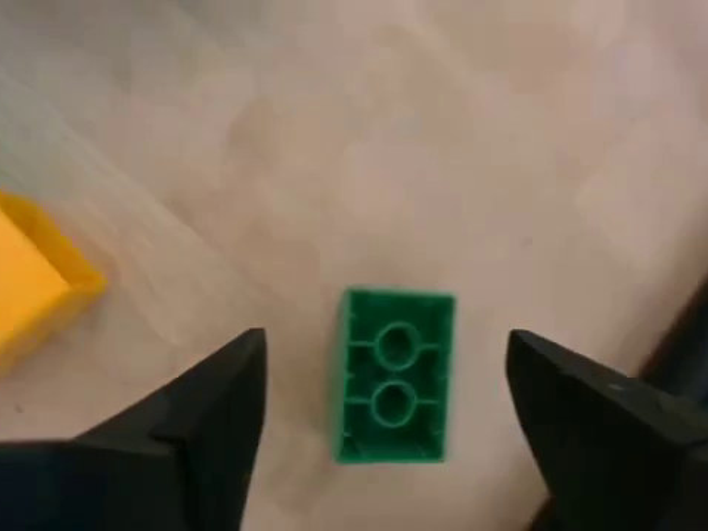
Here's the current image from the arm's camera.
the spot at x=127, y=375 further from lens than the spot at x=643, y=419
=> Yes.
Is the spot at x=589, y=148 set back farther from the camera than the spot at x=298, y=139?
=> Yes.
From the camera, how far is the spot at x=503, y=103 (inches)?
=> 7 in.
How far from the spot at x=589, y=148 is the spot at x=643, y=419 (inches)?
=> 5 in.
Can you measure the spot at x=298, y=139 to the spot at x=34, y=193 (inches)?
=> 3 in.
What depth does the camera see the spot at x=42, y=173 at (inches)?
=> 5 in.
